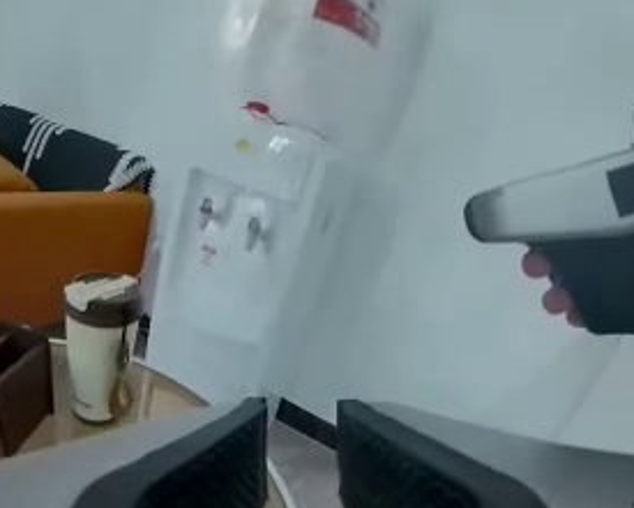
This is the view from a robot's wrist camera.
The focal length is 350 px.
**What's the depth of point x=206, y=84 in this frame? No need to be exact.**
98 centimetres

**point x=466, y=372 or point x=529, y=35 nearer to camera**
Point x=529, y=35

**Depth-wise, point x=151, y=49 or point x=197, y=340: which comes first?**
Point x=197, y=340

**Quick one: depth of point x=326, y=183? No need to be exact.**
62 centimetres

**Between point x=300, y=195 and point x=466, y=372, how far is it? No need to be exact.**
65 centimetres

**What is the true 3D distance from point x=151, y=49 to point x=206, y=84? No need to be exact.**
30 centimetres

